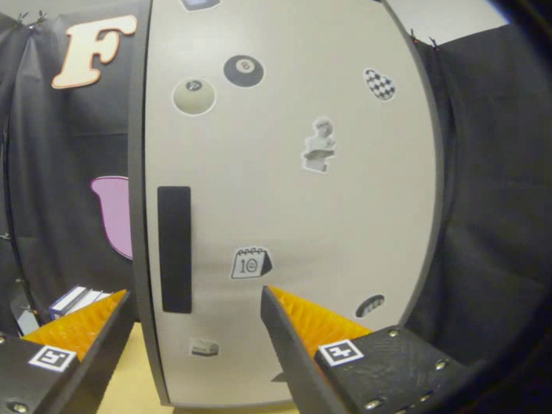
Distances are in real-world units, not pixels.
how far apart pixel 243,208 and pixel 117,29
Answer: 31.4 in
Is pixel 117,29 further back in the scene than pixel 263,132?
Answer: Yes
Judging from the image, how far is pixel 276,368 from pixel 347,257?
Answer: 8.5 in
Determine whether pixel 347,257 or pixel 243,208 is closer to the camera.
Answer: Pixel 243,208
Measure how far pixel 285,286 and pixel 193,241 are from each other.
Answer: 4.5 in
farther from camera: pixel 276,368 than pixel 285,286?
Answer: Yes
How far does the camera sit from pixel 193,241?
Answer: 9.3 in
